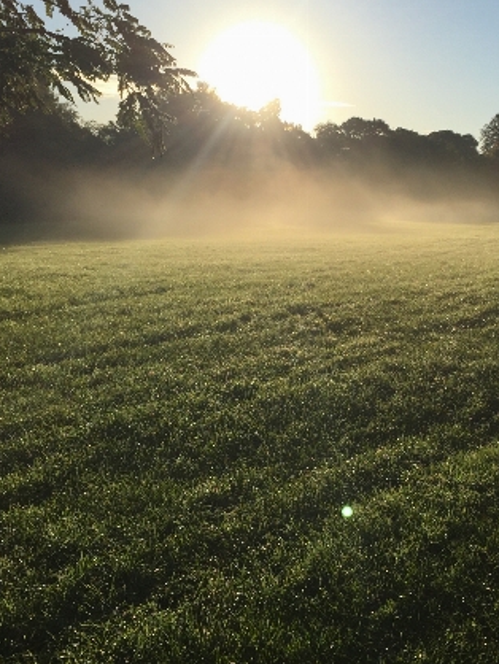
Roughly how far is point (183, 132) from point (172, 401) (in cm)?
6352

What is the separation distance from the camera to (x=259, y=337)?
37.1 ft

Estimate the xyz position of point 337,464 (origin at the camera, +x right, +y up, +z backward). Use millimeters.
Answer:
(949, -1412, -6775)

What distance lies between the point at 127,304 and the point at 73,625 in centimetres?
1013

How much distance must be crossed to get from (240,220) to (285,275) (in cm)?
4795

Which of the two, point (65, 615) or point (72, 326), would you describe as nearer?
point (65, 615)

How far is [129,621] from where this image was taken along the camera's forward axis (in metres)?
4.67

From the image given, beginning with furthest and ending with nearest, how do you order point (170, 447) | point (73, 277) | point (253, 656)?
point (73, 277) > point (170, 447) > point (253, 656)

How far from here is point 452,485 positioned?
6.19m

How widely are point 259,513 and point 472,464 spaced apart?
7.76ft

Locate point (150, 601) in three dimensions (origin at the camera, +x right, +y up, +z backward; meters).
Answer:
(-0.72, -1.98, -4.86)

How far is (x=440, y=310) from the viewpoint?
12778 millimetres

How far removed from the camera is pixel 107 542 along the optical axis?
218 inches

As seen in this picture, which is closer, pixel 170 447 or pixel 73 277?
pixel 170 447

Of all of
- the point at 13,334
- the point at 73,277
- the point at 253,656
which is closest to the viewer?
the point at 253,656

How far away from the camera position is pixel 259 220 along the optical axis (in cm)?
6702

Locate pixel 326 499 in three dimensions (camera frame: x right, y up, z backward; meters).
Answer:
(0.75, -1.60, -6.11)

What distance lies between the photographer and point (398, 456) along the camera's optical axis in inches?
270

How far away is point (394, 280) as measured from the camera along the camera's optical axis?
55.1 ft

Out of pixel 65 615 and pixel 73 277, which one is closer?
pixel 65 615

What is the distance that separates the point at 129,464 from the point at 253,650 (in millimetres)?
3043

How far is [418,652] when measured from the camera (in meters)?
4.14

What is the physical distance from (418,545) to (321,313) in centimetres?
800
